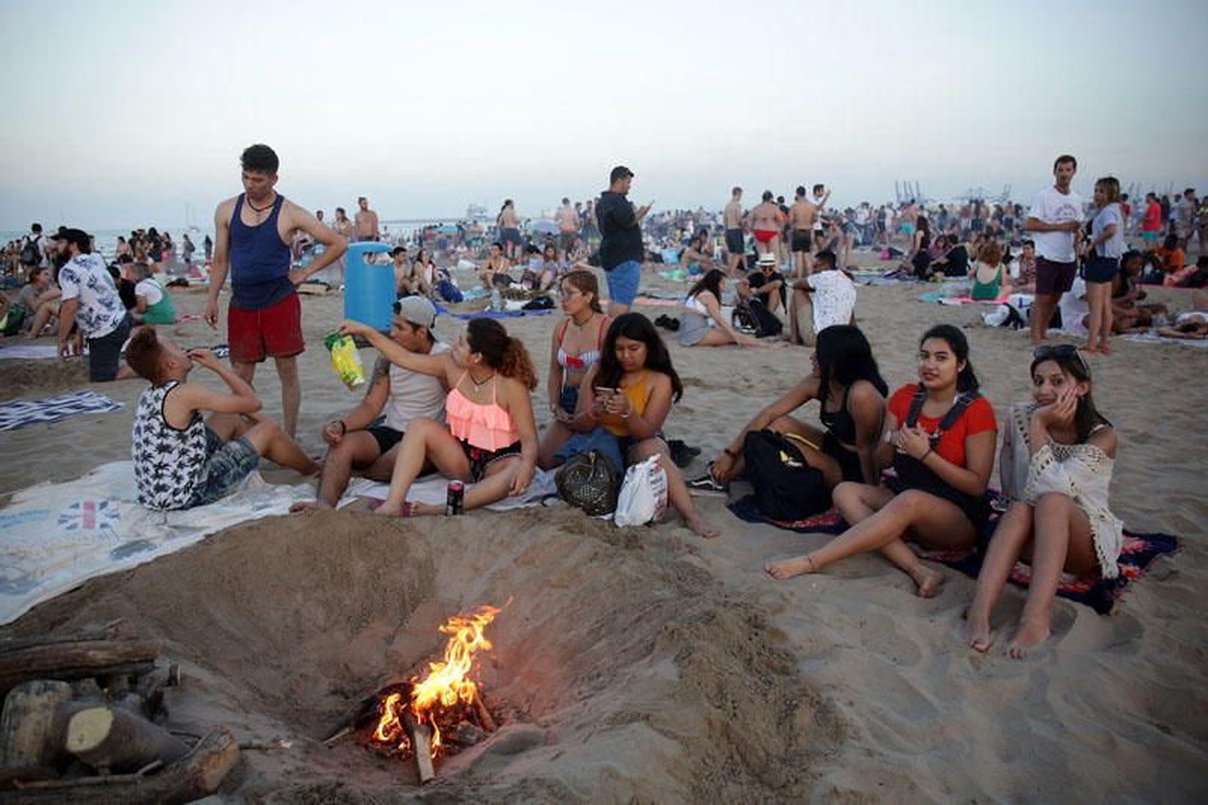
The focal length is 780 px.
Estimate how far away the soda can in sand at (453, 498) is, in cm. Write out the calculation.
Edge pixels: (457, 480), (454, 515)
Physical size ≈ 19.5 cm
Apparent size = √((457 - 454)² + (515 - 480)²) = 35 px
Depth = focal length · physical size / apparent size = 780 · 19.5 / 35 = 434.6 cm
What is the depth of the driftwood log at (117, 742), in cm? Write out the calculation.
Edge pixels: (61, 746), (187, 746)
Physical size ≈ 32.8 cm
Apparent size = 187 - 61 = 126 px
Depth = focal length · physical size / apparent size = 780 · 32.8 / 126 = 203.0 cm
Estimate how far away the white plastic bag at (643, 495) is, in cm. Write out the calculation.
Edge pixels: (641, 461), (641, 526)
Physical size ≈ 35.0 cm
Apparent size = 526 - 461 = 65 px
Depth = focal length · physical size / apparent size = 780 · 35.0 / 65 = 420.0 cm
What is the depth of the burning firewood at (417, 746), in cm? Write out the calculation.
Edge pixels: (409, 709), (427, 783)
Physical size ≈ 26.5 cm
Apparent size = √((427 - 409)² + (783 - 709)²) = 76 px
Depth = focal length · physical size / apparent size = 780 · 26.5 / 76 = 272.0 cm
